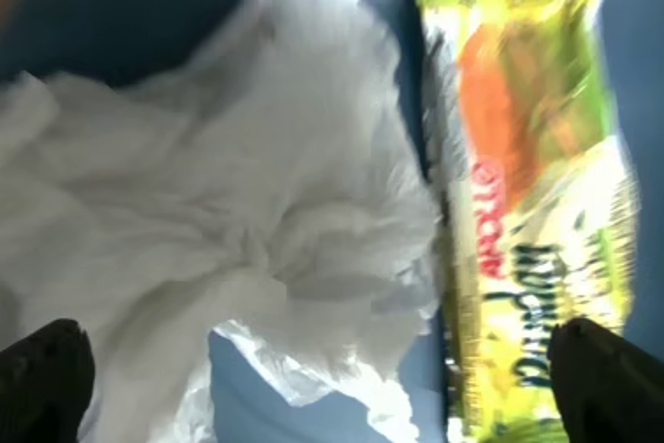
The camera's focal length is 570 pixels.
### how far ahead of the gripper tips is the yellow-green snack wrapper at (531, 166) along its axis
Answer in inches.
around 2.5 inches

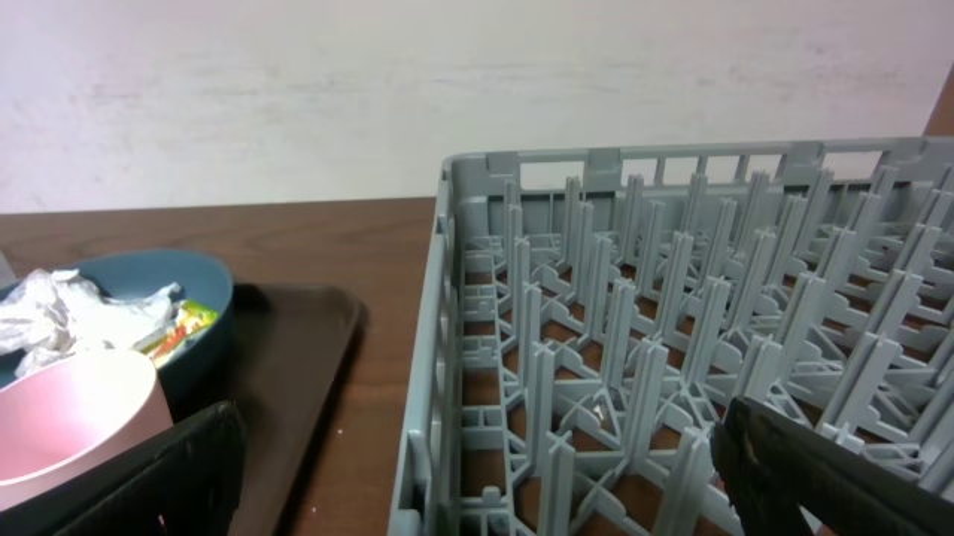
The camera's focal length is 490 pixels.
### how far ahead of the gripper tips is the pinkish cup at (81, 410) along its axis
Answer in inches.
around 4.6 inches

